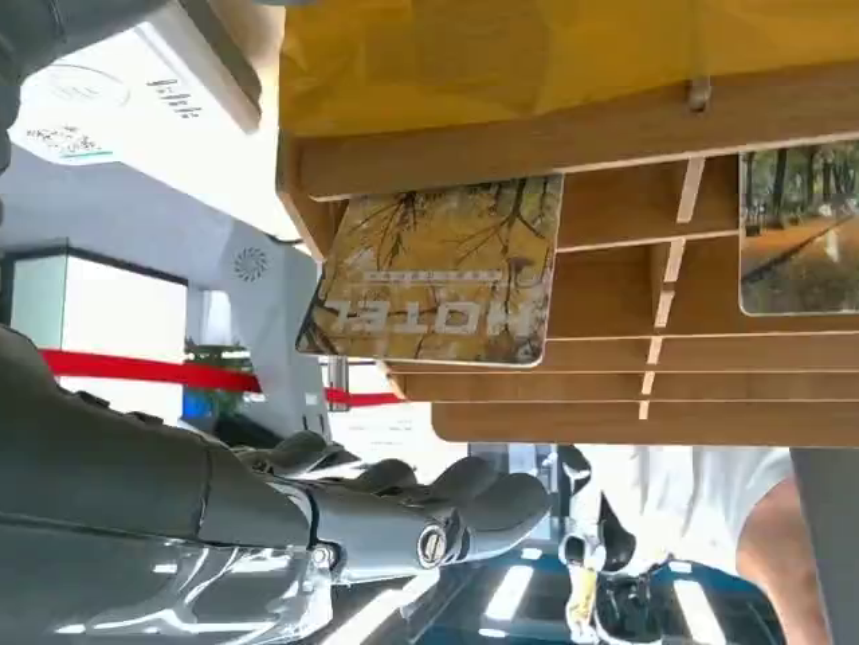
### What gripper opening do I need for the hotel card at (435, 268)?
About 5.5 cm

